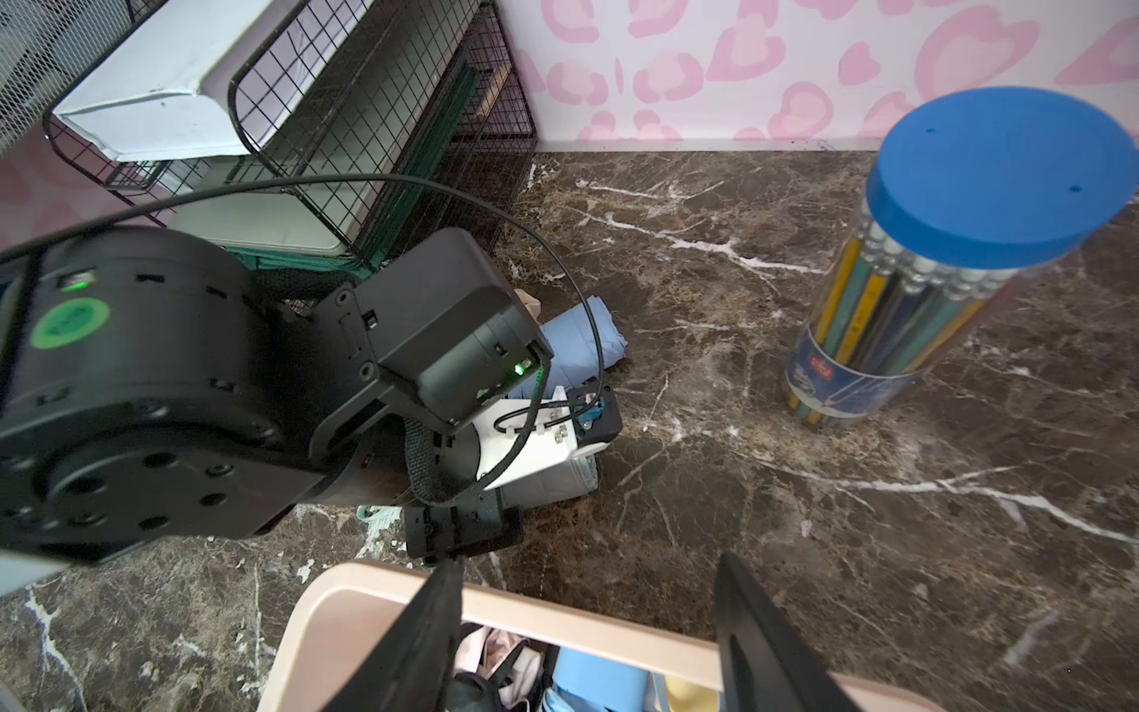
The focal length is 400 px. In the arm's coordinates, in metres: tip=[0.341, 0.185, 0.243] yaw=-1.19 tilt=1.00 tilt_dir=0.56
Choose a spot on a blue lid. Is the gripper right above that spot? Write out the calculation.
Blue lid: at (1006, 169)
Spot straight below the gripper: (656, 595)
Gap right in the picture: about 0.142 m
Gap up in the picture: about 0.117 m
Picture right, in the arm's axes = (cos(yaw), sin(yaw)) = (cos(-1.19), sin(-1.19)) = (0.372, -0.928)
Picture up, in the arm's axes = (-sin(yaw), cos(yaw)) = (0.928, 0.372)
Move = gap right * picture right + gap up * picture up = 0.142 * (0.372, -0.928) + 0.117 * (0.928, 0.372) = (0.161, -0.088) m
Target = tip + move = (0.341, 0.185) + (0.161, -0.088) = (0.502, 0.097) m
Length of the move = sqrt(0.161^2 + (-0.088)^2) = 0.183 m
Lined up (within 0.02 m)? 0.183 >= 0.02, so no
